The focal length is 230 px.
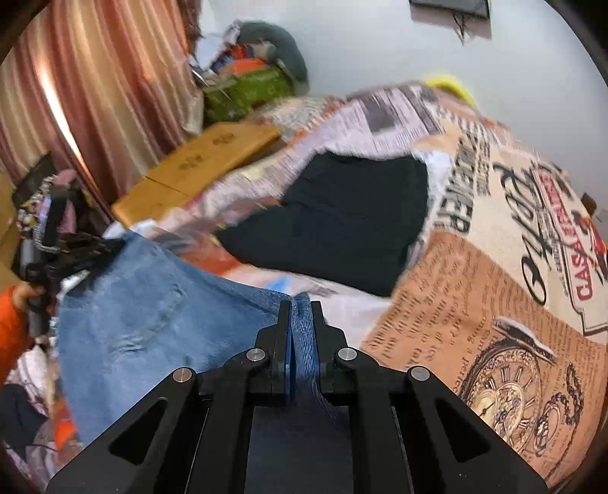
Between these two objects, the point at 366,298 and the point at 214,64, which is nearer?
the point at 366,298

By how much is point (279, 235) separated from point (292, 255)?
4.4 cm

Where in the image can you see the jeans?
(144, 304)

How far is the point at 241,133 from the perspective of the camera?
25.94 inches

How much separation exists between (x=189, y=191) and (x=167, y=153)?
1.133 meters

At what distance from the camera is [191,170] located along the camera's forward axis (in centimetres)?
56.4

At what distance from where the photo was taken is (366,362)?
0.072 meters

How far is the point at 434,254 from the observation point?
7.63 inches

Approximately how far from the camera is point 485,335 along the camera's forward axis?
141 mm

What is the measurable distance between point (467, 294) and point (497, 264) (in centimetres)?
6.3

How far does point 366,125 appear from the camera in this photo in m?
0.420

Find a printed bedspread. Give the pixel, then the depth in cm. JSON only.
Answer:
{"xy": [475, 304], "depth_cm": 15.8}

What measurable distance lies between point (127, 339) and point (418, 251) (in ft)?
0.928

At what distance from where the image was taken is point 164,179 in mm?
574

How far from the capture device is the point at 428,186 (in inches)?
10.17

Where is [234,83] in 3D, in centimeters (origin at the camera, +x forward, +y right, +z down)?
(107.1, -37.1, -99.0)

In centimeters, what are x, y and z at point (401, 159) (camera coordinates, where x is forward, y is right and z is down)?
(29.7, 15.0, -13.7)

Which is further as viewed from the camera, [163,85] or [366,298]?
[163,85]

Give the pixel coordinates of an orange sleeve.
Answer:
[11, 323]

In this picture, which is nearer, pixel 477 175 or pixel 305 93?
pixel 477 175
